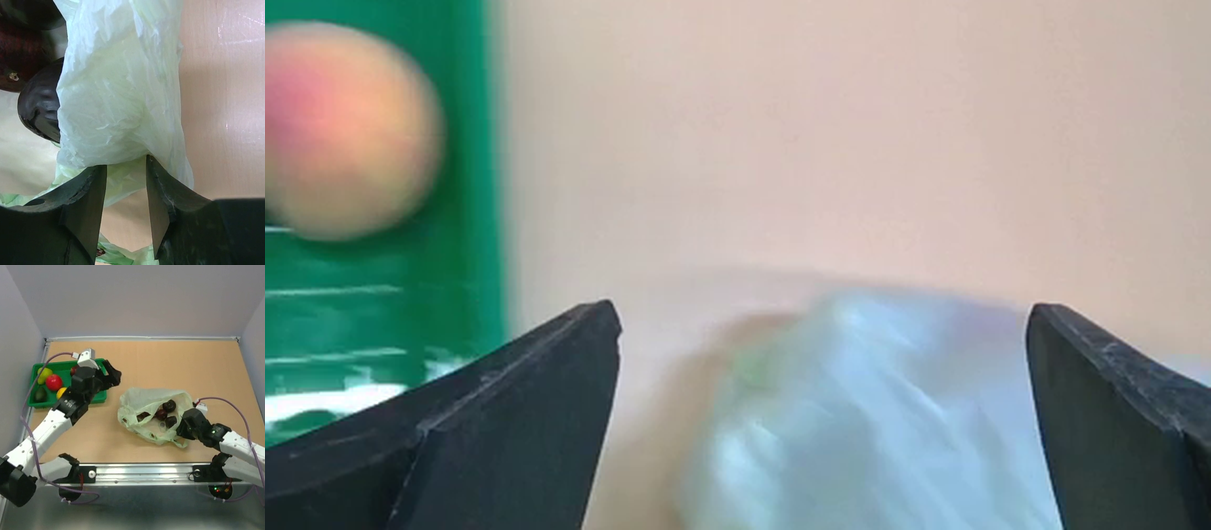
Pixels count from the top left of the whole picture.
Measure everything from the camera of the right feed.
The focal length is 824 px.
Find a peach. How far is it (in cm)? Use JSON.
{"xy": [316, 130], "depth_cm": 27.2}
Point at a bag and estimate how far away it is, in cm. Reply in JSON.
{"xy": [891, 514], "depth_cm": 28.9}
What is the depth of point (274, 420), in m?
0.294
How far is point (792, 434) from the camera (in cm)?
30.6
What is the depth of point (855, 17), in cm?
48.9
